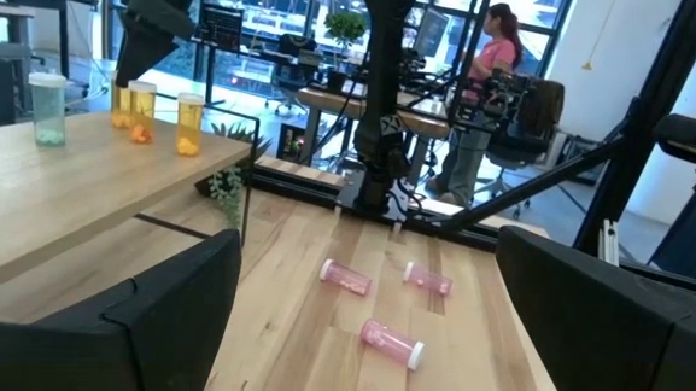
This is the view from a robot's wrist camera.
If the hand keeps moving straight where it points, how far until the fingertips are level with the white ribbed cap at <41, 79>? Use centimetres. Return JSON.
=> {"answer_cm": 24.2}
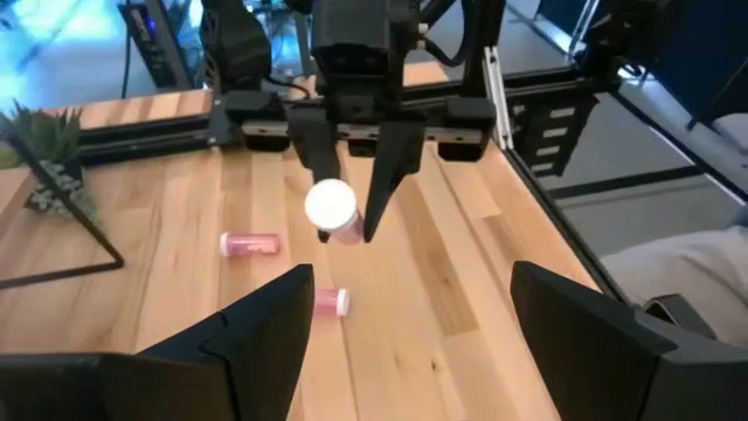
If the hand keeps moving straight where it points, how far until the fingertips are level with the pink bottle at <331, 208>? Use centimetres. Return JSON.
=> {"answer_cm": 7.8}
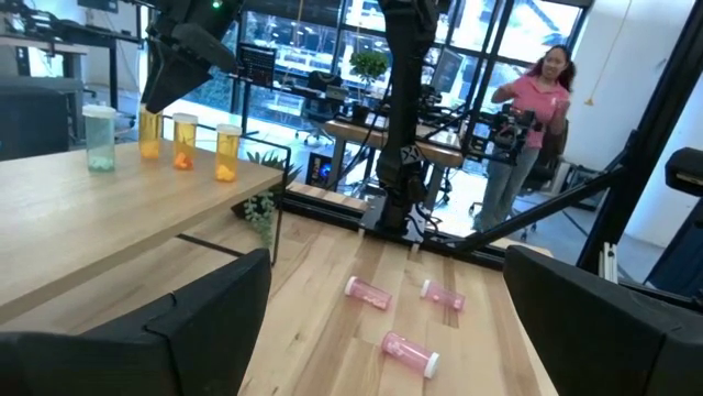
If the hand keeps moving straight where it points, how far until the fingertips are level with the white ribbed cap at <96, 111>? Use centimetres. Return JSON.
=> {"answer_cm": 24.5}
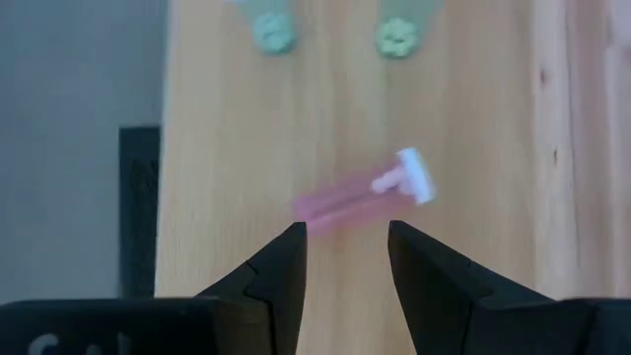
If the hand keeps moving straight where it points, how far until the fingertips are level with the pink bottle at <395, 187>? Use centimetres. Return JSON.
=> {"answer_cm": 5.4}
